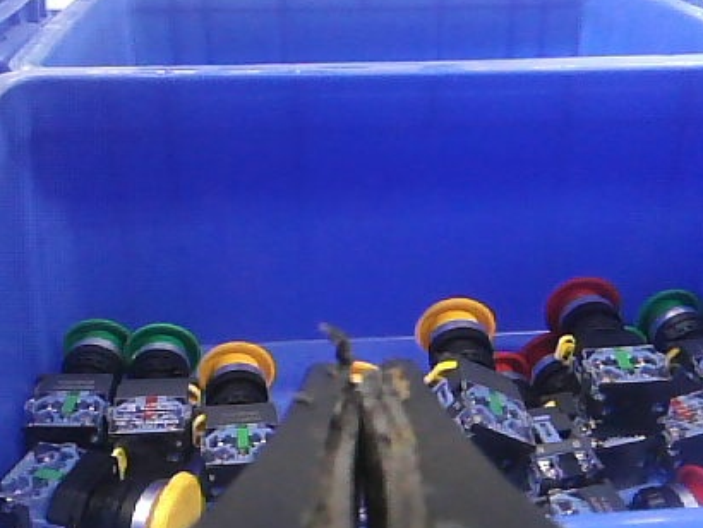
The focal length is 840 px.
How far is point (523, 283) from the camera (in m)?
0.476
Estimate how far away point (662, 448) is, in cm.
38.3
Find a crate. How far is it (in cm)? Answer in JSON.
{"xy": [136, 19], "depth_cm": 68.3}
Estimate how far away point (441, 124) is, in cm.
42.9
